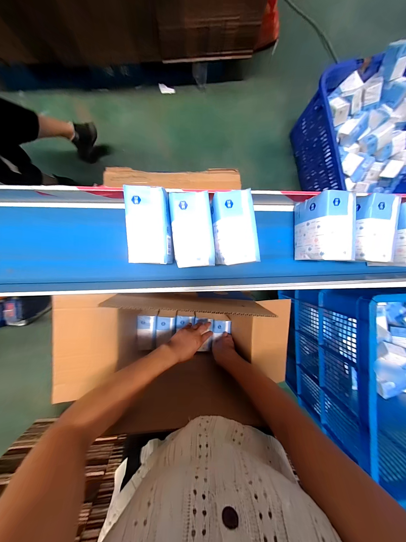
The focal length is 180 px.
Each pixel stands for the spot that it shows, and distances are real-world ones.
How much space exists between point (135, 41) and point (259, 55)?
77.9cm

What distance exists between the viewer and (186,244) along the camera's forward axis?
297 millimetres

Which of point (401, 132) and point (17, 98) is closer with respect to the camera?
point (401, 132)

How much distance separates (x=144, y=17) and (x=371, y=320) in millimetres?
1424

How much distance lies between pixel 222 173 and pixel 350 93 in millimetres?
839

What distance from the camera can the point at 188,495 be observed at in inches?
7.35

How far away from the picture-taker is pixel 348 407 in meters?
0.539

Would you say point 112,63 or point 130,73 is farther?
point 130,73

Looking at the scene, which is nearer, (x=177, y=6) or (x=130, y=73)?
(x=177, y=6)

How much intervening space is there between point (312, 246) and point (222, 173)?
0.516 metres

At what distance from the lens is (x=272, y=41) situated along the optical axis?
1.066 meters

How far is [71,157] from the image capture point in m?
1.029

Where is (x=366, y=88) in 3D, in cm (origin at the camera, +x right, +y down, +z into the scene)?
(78.9, -88.0, 88.1)

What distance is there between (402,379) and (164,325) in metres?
1.014

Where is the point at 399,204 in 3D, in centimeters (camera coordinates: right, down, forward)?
(34.6, -11.6, 32.1)

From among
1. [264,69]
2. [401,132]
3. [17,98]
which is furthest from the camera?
[264,69]

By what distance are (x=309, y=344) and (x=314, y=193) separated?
0.624 metres

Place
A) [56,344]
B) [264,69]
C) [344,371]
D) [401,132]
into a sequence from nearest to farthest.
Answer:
[56,344] < [344,371] < [401,132] < [264,69]

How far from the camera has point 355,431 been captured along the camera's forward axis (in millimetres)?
513

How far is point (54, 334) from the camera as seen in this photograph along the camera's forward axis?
375 mm

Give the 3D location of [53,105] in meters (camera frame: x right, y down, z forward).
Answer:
(-0.882, -0.979, 1.079)

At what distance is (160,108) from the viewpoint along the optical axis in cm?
109.0

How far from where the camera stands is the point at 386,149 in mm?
913
